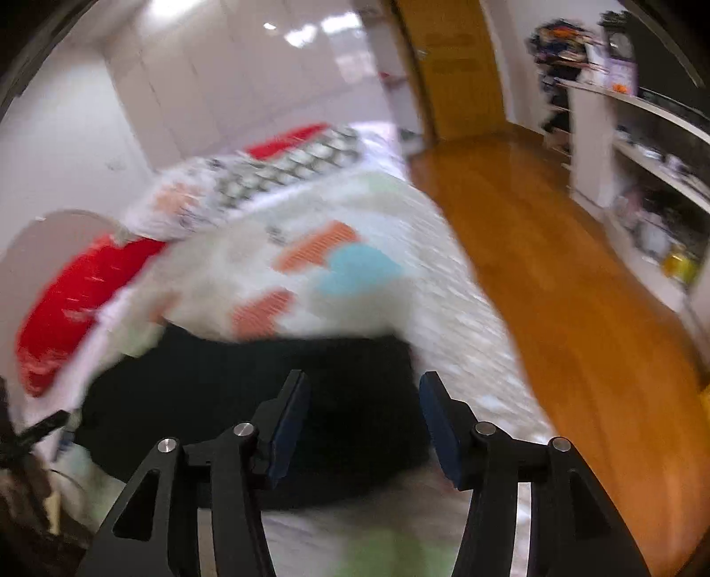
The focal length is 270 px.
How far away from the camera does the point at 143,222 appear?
24.63 inches

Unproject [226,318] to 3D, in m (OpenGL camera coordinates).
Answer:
(-0.175, -0.016, -0.324)

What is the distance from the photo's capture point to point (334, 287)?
29.9 centimetres

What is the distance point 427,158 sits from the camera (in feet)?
6.648

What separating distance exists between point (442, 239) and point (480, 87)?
109.69 inches

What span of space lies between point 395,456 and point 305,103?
7.272ft

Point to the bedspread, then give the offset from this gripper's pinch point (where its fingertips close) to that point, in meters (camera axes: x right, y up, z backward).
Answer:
(355, 222), offset (-0.010, 0.154, -0.245)

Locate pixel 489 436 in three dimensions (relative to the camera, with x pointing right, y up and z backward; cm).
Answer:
(3.8, -3.9, -6.8)

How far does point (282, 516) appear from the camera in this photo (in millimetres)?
146

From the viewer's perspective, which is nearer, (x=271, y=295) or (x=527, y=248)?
(x=271, y=295)

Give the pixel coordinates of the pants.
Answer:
(213, 400)

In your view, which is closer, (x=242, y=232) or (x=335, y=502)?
(x=335, y=502)

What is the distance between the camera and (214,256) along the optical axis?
18.78 inches

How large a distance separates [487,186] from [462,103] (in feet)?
4.535

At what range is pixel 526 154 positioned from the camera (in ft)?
5.513

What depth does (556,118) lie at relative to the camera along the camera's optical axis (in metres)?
1.164

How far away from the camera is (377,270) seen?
0.999 feet

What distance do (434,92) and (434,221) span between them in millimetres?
2469

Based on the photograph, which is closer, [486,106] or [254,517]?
[254,517]
